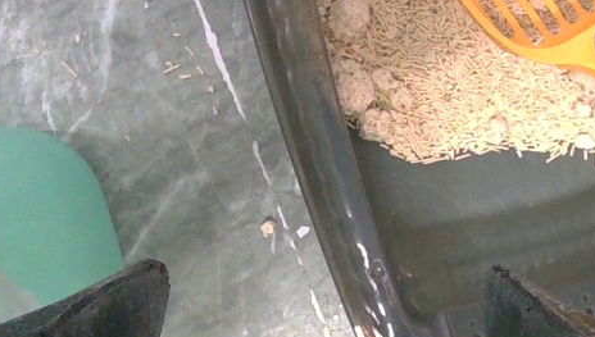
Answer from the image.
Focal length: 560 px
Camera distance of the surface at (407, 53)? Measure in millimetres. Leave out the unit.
316
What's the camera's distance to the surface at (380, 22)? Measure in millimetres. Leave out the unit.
314
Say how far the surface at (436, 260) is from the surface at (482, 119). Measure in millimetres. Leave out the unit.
91
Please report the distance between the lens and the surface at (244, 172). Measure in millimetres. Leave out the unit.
344
